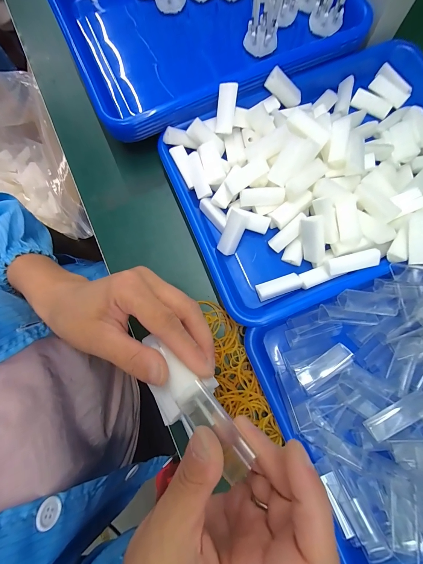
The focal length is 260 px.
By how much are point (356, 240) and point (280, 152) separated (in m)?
0.115

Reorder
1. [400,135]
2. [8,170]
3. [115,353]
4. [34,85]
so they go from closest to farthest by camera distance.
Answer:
[115,353], [400,135], [34,85], [8,170]

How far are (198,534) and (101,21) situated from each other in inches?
21.91

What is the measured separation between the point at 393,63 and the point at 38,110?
0.561 meters

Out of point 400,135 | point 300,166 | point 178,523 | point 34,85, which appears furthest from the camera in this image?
point 34,85

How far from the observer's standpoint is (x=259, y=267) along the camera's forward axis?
288 mm

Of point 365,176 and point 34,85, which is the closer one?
point 365,176

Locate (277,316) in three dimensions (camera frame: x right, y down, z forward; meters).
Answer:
(0.064, 0.034, 0.253)

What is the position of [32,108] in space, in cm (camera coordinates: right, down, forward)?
(-32.3, -31.3, 46.8)

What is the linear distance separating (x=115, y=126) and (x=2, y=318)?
0.218 meters

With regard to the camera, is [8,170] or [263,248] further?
[8,170]

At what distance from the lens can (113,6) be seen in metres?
0.351

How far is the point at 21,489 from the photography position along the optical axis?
18.8 centimetres

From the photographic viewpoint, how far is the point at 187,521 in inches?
5.00

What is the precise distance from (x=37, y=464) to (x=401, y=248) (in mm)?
359

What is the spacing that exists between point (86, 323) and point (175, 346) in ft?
0.215

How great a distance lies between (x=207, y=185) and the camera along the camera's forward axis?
11.04 inches

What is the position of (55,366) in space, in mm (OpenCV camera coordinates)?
(-152, 82, 253)

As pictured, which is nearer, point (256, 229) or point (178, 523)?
point (178, 523)

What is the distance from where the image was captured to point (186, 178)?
11.29 inches

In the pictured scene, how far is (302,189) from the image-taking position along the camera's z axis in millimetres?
261

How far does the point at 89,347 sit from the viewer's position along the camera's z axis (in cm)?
17.9

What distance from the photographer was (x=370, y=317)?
25.7cm
